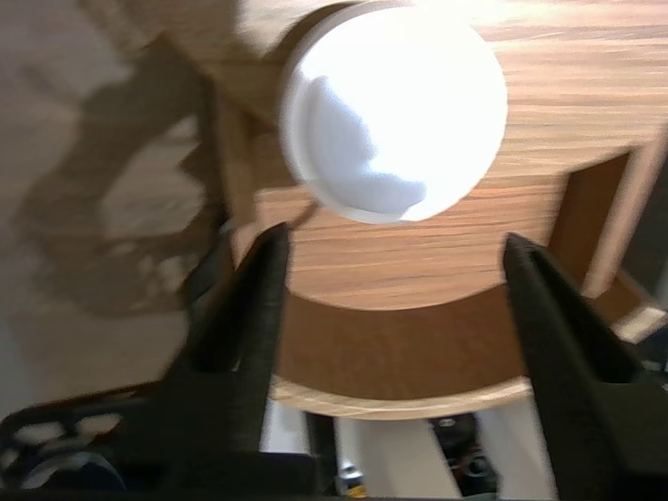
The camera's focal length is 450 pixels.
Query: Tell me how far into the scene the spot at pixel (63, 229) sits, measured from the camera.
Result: Approx. 0.925 m.
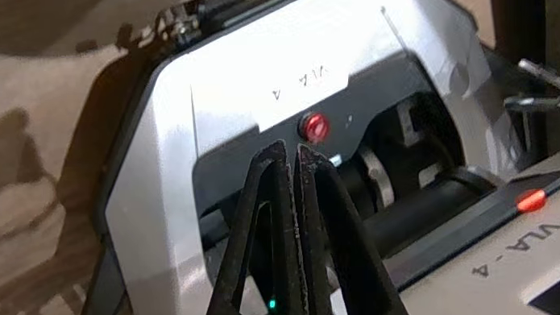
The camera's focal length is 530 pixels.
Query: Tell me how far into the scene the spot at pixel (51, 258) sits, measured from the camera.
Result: Approx. 0.785 m.
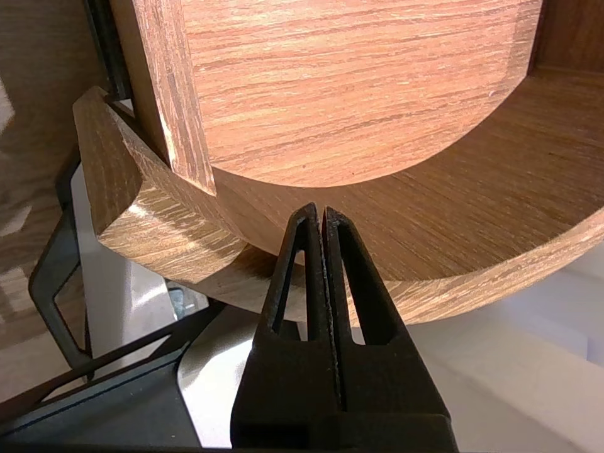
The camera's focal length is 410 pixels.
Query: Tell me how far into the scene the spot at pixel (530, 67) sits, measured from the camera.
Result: Approx. 0.291 m.
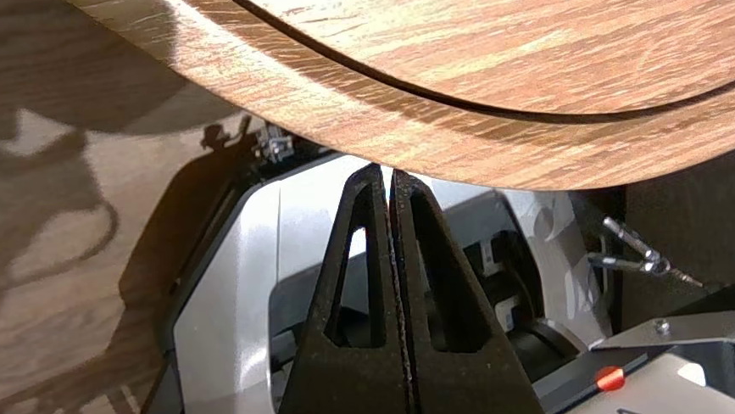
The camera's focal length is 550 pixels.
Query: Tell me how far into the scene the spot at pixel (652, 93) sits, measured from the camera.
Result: Approx. 0.136 m.
